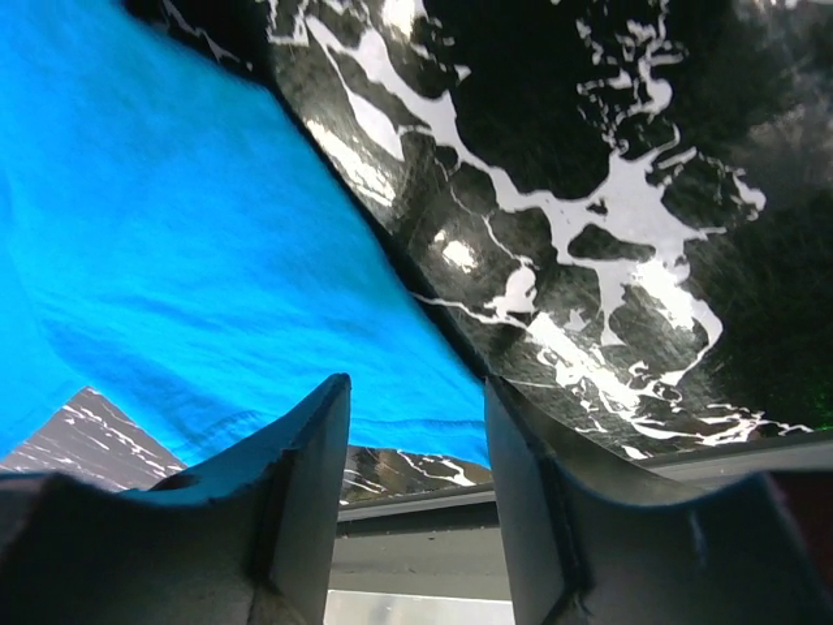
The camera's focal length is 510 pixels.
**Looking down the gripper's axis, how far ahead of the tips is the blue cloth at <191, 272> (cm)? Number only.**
2.8

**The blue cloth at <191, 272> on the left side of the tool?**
yes

